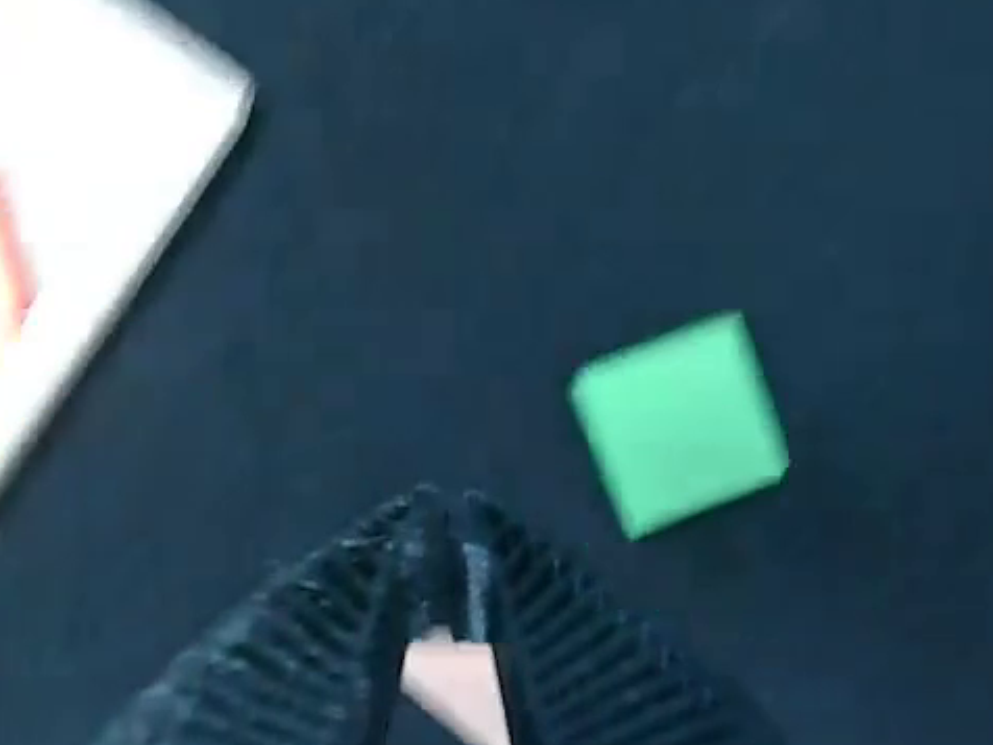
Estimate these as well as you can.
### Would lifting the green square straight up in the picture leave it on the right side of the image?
Yes

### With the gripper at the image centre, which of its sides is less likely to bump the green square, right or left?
Left

